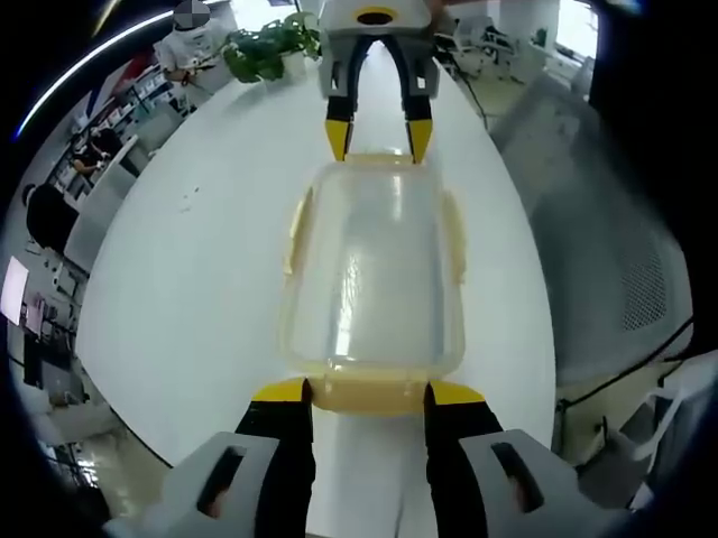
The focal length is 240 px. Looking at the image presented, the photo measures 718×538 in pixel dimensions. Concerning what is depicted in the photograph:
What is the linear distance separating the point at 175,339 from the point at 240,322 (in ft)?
0.438

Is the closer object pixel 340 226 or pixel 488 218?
pixel 340 226

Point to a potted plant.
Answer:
(264, 50)

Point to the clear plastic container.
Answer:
(376, 269)

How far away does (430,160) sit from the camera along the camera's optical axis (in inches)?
13.08

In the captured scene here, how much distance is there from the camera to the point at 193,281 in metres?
0.291

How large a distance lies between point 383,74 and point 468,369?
775 mm

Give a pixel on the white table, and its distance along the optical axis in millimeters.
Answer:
(168, 281), 301 millimeters

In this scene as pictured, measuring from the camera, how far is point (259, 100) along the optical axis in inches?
23.19

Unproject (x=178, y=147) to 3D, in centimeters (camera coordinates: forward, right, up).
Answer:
(57.5, -68.1, 44.2)

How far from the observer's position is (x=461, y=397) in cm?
8.5

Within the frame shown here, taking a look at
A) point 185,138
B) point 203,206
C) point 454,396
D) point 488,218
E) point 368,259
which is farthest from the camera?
point 185,138

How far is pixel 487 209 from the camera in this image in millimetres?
281

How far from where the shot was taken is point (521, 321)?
215 millimetres

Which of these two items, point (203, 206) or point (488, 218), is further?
point (203, 206)

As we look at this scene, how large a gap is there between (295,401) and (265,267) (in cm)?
22.9

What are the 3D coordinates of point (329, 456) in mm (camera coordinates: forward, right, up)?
(179, -37, -187)

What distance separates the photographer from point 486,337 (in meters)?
0.214

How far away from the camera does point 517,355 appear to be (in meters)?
0.200

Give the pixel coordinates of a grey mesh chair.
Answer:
(605, 224)

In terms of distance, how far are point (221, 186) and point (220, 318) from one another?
10.75 inches
